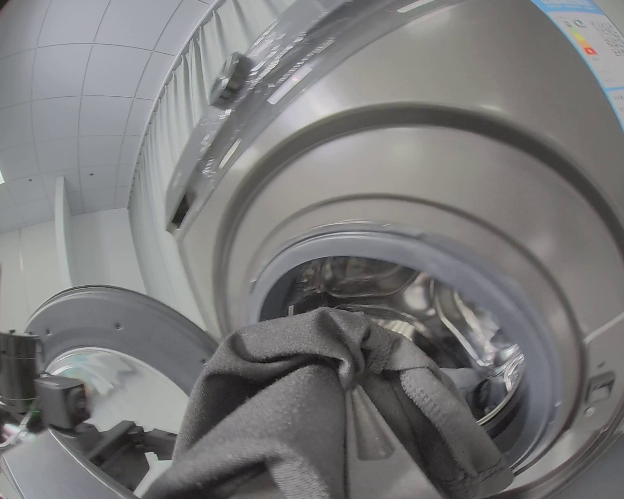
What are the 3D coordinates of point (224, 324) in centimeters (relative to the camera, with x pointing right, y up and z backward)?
(-13.3, -11.0, -28.9)

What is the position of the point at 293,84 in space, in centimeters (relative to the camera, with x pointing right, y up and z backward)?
(-1.6, 12.0, -13.0)

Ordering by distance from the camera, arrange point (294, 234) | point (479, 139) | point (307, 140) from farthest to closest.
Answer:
point (294, 234)
point (307, 140)
point (479, 139)

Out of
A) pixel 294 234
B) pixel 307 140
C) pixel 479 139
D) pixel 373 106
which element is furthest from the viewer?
pixel 294 234

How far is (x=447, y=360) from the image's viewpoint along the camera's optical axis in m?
0.343

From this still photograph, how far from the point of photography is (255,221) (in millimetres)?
203

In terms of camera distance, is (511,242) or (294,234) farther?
(294,234)

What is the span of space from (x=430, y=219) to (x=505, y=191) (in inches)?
1.73

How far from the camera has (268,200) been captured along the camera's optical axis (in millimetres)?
186

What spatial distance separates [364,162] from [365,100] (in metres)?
0.038

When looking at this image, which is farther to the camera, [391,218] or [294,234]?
[294,234]

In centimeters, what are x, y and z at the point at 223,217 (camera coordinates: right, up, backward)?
(-9.6, 3.5, -21.7)

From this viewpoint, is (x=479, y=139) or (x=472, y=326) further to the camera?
(x=472, y=326)

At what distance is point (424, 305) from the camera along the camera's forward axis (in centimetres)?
36.8

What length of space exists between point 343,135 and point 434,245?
0.090 meters

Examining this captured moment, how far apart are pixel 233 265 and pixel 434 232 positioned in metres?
0.218

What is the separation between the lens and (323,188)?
0.486ft

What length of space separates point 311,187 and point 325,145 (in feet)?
0.106

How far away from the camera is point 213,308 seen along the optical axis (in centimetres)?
28.5

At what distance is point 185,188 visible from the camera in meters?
0.250

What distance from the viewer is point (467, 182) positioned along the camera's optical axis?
90 mm

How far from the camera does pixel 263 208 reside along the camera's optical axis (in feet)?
0.629

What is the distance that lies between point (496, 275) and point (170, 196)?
0.422 metres
